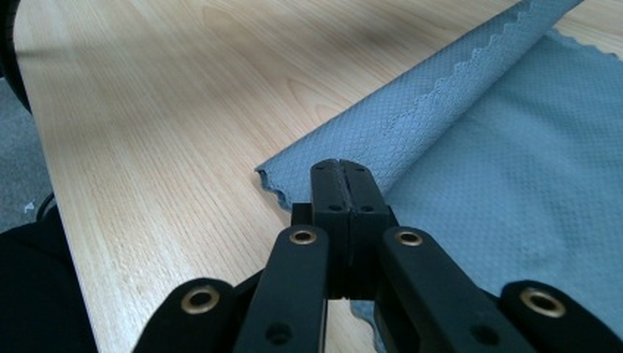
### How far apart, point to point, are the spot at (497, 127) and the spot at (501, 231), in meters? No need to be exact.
0.07

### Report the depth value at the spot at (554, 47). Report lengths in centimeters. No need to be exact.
22

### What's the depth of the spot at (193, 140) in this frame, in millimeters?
174

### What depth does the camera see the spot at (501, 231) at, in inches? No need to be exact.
5

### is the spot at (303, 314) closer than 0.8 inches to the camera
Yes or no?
no

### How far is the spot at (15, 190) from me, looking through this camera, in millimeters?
936

